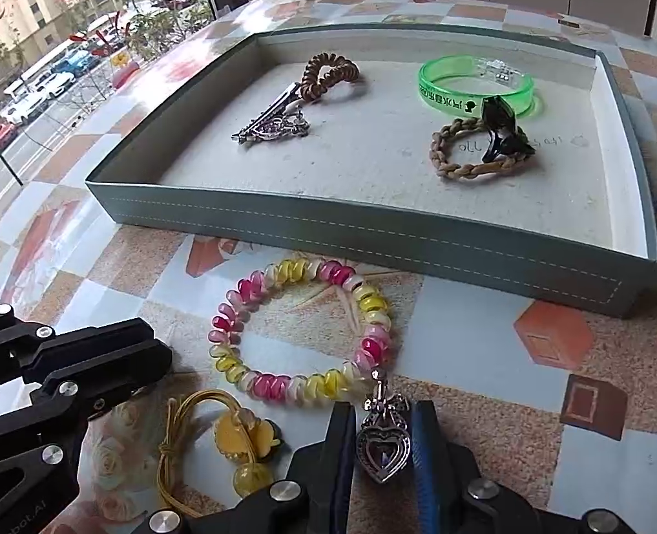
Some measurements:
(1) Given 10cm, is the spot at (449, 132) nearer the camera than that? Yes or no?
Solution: No
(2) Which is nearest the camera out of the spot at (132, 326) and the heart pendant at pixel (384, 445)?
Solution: The heart pendant at pixel (384, 445) is closest.
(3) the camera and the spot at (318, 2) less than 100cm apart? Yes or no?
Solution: Yes
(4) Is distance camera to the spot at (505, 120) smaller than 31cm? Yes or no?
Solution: Yes
